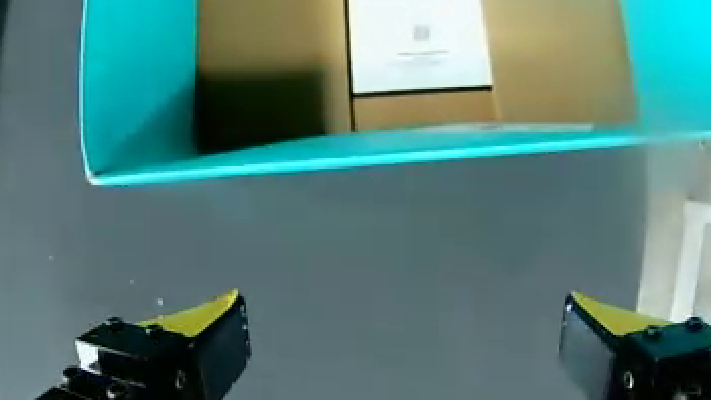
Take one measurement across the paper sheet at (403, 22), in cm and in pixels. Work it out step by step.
Physical span ≈ 11.0 cm
Endpoints: (351, 25), (483, 19)
Apparent span = sqrt((483 - 351)^2 + (25 - 19)^2) = 132 px
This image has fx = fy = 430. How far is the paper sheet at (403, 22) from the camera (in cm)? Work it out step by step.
Distance = focal length * physical span / apparent span = 430 * 11.0 / 132 = 35.8 cm
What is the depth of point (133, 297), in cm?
34.8
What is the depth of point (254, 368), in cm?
35.1
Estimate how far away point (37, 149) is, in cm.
34.5
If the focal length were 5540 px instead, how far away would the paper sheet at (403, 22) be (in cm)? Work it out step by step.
Distance = focal length * physical span / apparent span = 5540 * 11.0 / 132 = 461.7 cm
